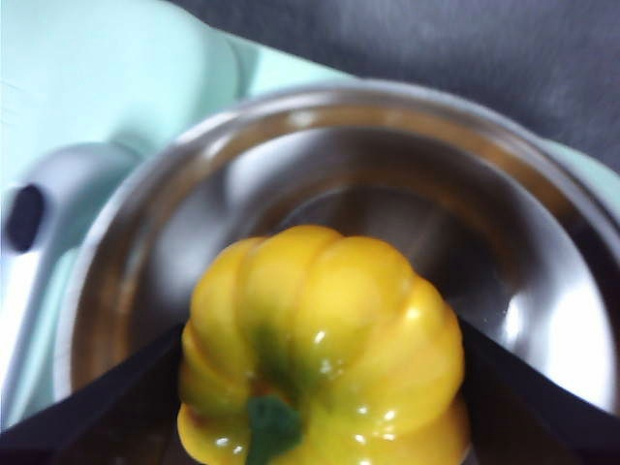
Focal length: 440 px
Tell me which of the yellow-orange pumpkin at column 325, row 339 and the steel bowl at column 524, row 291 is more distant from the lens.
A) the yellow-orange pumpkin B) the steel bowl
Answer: B
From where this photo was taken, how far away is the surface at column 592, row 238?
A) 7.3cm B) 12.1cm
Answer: B
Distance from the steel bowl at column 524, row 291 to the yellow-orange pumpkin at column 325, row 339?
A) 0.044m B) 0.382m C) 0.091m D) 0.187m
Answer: C
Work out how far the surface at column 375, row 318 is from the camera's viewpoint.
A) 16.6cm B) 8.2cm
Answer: B
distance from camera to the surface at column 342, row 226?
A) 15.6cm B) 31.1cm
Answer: A
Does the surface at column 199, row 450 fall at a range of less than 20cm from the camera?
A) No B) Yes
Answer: B
